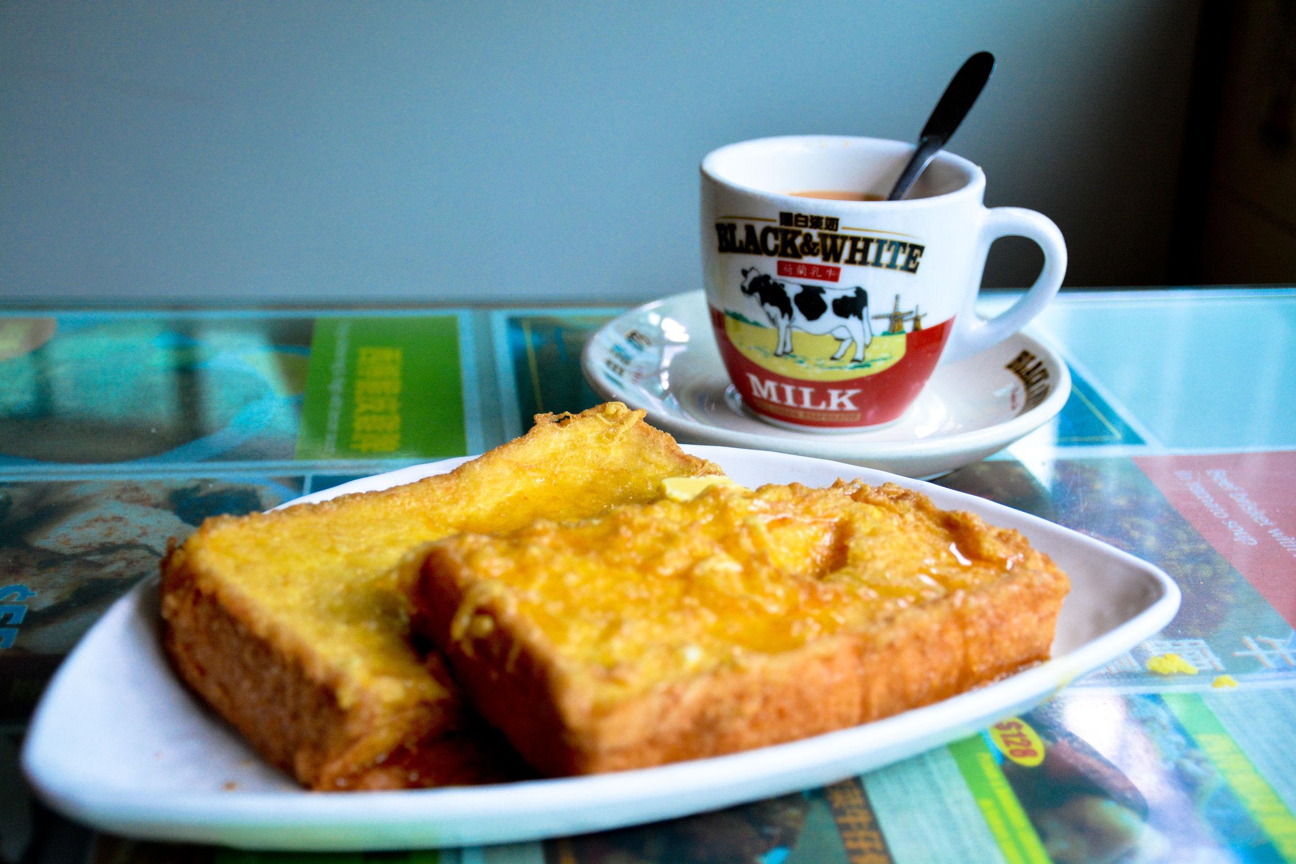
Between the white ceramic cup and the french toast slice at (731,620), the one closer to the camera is the french toast slice.
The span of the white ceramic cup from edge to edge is 86 mm.
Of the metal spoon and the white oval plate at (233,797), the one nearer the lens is the white oval plate.
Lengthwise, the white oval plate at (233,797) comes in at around 222 mm.
